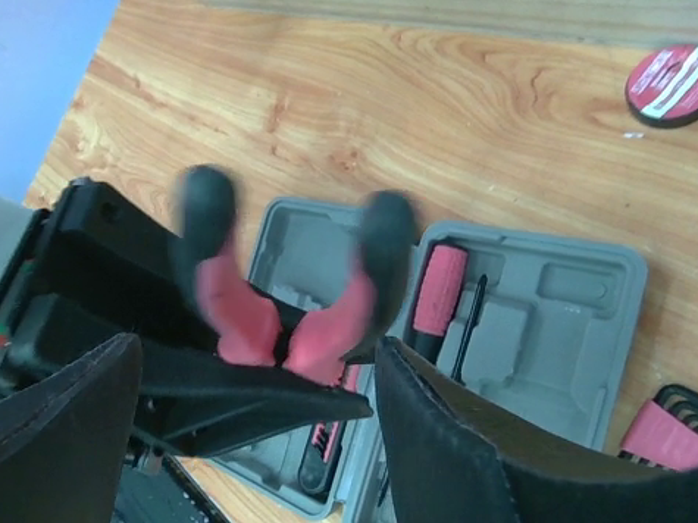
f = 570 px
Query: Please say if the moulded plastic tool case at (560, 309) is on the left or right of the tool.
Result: The moulded plastic tool case at (560, 309)? right.
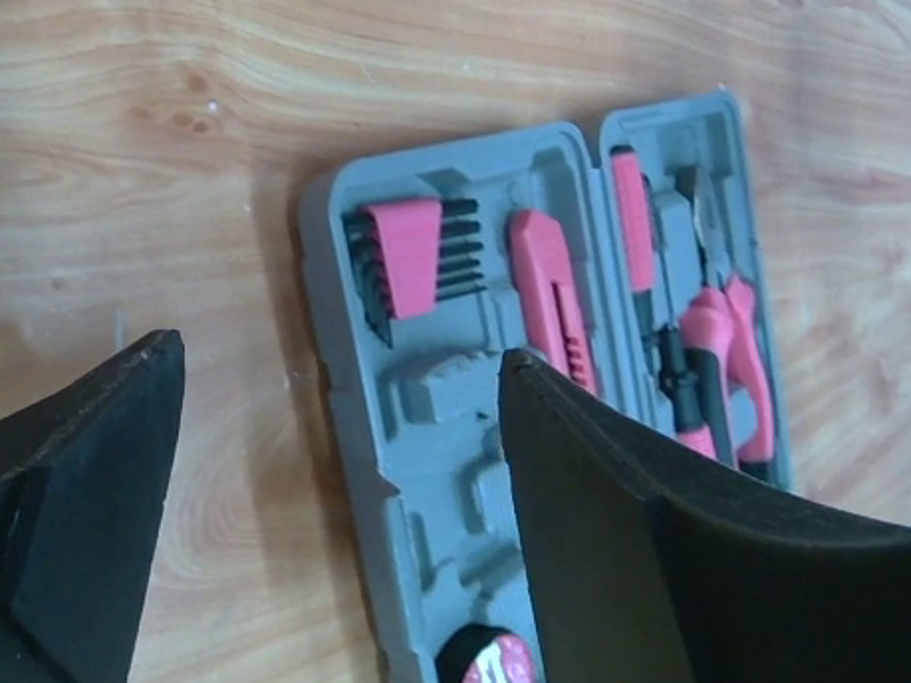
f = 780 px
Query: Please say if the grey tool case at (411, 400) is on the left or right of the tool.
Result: The grey tool case at (411, 400)? right.
